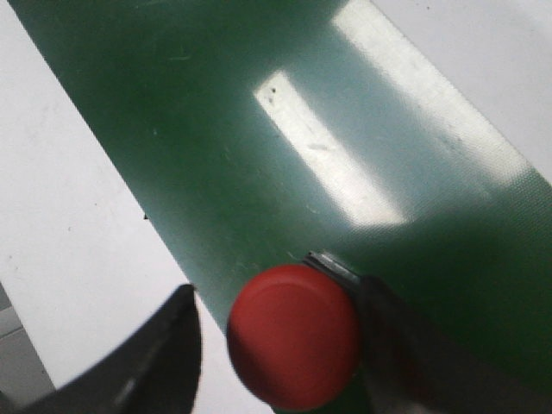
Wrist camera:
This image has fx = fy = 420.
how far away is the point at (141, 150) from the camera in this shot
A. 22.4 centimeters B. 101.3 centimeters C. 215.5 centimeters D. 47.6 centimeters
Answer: A
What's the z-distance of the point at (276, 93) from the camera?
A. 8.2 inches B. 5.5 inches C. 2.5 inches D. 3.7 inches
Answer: A
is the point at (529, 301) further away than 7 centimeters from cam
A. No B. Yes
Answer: B
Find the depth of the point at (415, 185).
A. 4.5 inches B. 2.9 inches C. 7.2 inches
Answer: C
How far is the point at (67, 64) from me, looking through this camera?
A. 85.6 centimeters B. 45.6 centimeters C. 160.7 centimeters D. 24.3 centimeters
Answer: D
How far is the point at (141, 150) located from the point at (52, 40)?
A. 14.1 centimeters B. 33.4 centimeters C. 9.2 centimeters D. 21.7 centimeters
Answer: C
